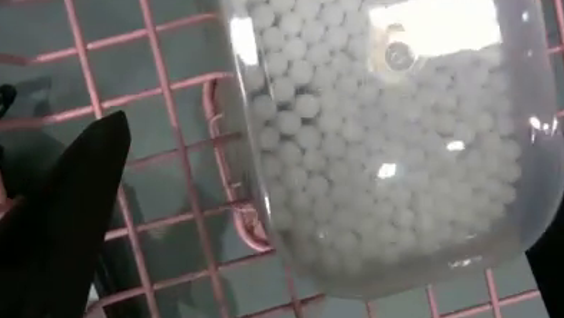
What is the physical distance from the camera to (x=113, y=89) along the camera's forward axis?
0.751 meters

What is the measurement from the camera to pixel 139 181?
793 millimetres

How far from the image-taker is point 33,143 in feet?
2.398

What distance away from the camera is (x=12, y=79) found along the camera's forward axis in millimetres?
740

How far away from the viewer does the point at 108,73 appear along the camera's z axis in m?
0.754

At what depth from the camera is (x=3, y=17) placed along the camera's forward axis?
0.733m

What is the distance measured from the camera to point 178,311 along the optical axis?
0.770m

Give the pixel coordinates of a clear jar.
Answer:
(385, 89)

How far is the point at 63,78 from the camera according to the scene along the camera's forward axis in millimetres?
738
